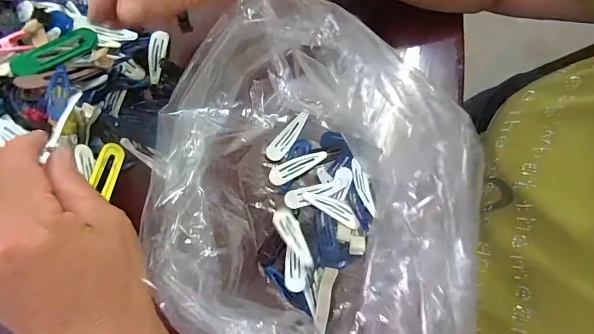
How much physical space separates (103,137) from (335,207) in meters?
0.177

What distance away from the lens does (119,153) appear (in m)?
0.263

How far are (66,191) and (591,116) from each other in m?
0.295

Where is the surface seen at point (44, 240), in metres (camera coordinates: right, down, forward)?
(-0.108, 0.032, 0.158)

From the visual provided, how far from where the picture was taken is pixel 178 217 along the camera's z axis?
0.209 m

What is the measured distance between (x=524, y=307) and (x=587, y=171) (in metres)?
0.085

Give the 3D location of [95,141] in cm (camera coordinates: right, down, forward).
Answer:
(-14.6, -1.8, 26.6)

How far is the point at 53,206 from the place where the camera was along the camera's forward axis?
170 mm

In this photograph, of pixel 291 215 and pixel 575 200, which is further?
pixel 291 215

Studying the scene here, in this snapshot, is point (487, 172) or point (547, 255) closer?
point (547, 255)

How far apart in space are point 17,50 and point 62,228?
154mm

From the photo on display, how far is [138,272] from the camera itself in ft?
0.610

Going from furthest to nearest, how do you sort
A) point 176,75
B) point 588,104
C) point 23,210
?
point 176,75
point 588,104
point 23,210

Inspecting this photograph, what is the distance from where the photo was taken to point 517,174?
0.777 feet

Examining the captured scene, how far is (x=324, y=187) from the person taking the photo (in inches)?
10.60

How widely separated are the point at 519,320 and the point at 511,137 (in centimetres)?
12.1

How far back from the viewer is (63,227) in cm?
16.7

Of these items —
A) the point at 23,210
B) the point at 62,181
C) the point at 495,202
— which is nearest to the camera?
the point at 23,210

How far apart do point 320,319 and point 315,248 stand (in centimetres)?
4.7

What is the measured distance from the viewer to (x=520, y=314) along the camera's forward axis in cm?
21.1

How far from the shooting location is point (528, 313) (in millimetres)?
208

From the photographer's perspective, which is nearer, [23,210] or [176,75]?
[23,210]

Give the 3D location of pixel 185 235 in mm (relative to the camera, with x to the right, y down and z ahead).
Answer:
(-63, 39, 208)
